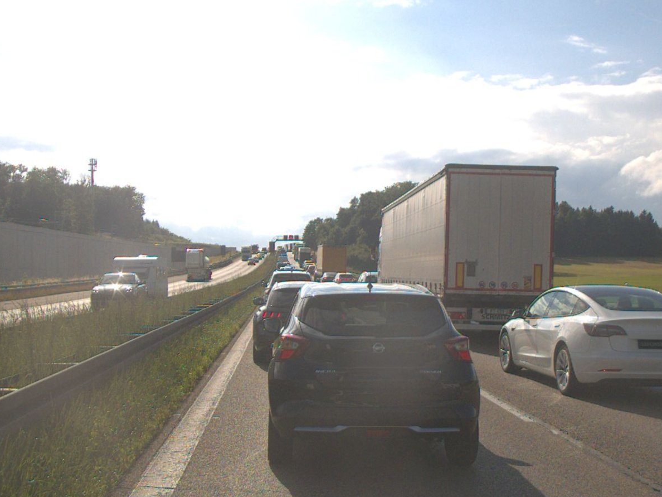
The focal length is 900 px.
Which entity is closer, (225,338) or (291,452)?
(291,452)

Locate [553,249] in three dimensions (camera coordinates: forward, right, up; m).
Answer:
(21.08, 5.15, -0.01)

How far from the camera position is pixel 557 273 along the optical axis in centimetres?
2117

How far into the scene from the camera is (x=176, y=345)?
13344mm

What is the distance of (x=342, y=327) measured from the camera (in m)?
7.09

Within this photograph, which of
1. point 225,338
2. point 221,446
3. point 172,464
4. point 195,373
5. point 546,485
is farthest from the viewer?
point 225,338

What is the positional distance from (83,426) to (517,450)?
379 cm

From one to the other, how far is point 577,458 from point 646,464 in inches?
22.3

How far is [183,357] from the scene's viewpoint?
13.2 meters

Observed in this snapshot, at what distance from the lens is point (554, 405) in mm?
11119

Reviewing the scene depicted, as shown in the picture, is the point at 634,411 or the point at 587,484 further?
the point at 634,411

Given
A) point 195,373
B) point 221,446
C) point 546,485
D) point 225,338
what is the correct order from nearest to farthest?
point 546,485 → point 221,446 → point 195,373 → point 225,338

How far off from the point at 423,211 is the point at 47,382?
740 inches

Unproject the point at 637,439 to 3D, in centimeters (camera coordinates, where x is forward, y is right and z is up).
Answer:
(882, 299, -177)

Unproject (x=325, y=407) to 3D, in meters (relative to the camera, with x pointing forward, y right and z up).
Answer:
(6.99, -0.05, -1.18)

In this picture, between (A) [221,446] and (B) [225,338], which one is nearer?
(A) [221,446]

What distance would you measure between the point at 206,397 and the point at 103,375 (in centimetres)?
259

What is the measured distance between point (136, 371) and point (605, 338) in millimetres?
5936

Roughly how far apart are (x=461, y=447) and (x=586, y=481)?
38.4 inches

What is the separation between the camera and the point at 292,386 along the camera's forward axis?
23.3ft

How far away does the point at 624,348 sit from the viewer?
38.0 ft

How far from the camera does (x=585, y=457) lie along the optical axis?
7.78 m

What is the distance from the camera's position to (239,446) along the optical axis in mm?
8143
